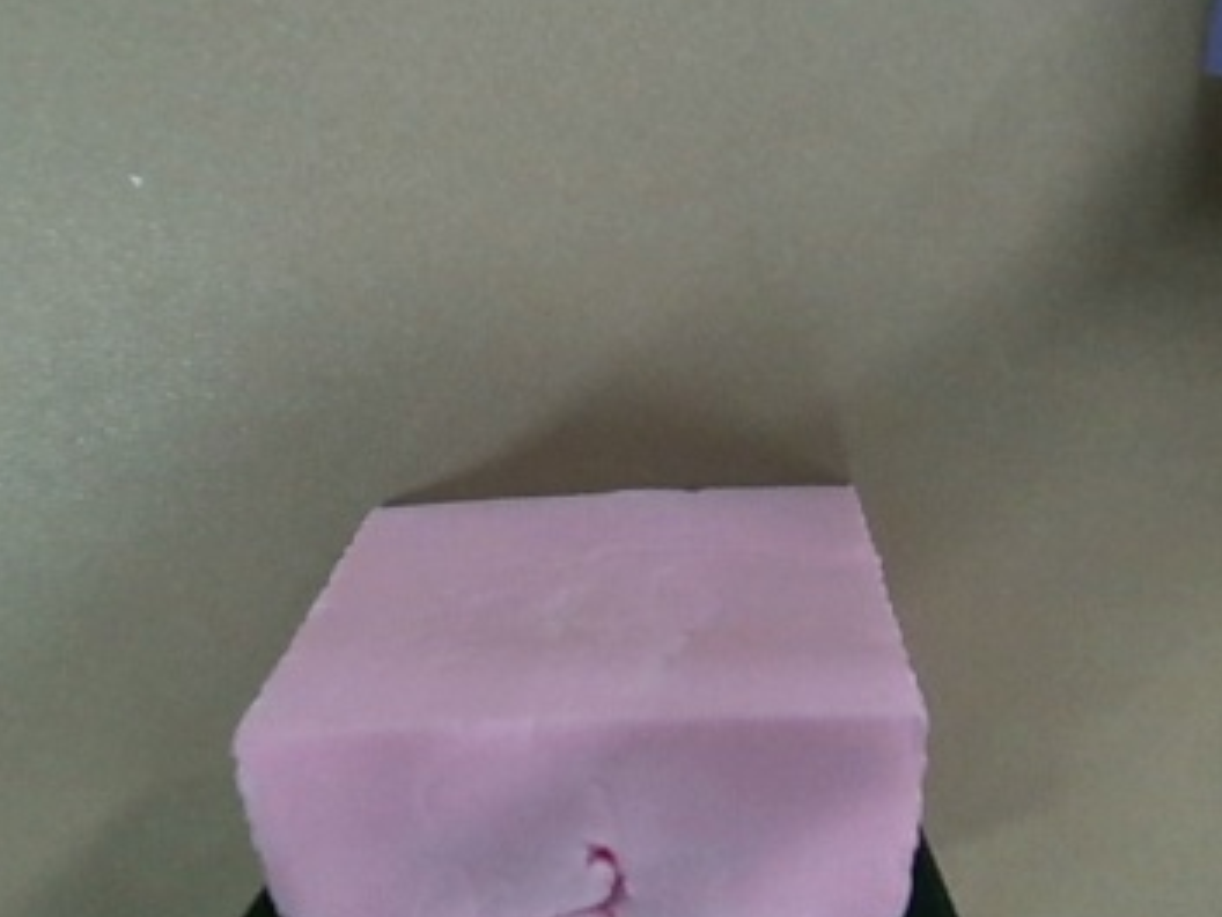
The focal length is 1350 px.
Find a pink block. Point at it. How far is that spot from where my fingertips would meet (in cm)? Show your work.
Where the fingertips would meet: at (614, 866), depth ≈ 16.4 cm
Pink block: at (581, 755), depth ≈ 12.0 cm
Forward = object depth - fingertip depth = 12.0 - 16.4 = -4.4 cm
Right of the fingertips ≈ 0.0 cm
Down from the fingertips ≈ -2.6 cm
Distance = √(forward² + right² + down²) = √((-4.4)² + 0.0² + (-2.6)²) = 5.1 cm
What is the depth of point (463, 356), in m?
0.17
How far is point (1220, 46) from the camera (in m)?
0.16
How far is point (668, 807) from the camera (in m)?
0.12
